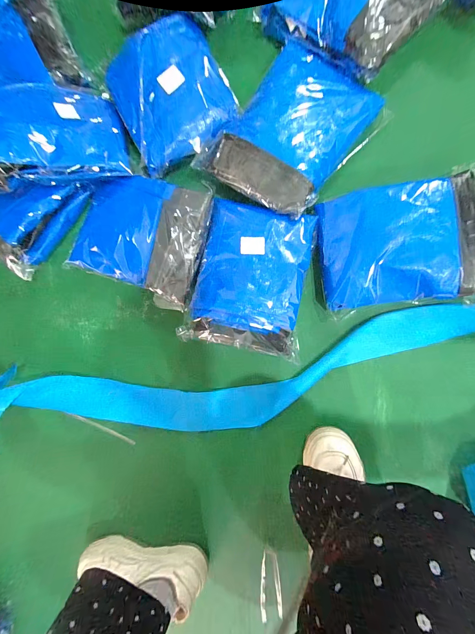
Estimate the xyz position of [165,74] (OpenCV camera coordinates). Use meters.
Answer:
(-0.123, -0.417, 0.455)

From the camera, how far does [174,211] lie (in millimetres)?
454

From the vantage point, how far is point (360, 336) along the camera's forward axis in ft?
1.556

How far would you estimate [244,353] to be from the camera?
1.697ft

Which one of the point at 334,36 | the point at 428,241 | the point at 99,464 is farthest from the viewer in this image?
the point at 99,464

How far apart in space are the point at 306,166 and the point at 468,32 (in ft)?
1.384

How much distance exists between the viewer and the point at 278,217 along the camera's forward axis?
45.0 cm

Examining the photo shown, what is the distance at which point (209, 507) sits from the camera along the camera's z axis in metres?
0.549

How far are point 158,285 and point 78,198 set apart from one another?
25.9 centimetres

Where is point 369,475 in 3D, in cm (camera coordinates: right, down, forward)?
(24.2, 28.9, 48.4)

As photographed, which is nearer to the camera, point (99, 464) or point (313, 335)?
point (313, 335)

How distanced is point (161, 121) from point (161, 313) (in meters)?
0.351

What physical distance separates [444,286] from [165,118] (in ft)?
1.788

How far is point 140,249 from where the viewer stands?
47.9cm

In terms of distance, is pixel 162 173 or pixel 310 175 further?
pixel 162 173

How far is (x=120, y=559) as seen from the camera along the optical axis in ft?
1.623

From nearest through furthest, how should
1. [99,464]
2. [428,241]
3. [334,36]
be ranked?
[428,241] < [334,36] < [99,464]

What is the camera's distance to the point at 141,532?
0.550m

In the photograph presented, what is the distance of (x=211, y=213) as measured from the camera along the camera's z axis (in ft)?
1.535

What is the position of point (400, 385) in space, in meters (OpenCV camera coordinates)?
(0.302, 0.128, 0.491)

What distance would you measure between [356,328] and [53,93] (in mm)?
682

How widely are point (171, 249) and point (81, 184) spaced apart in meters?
0.240
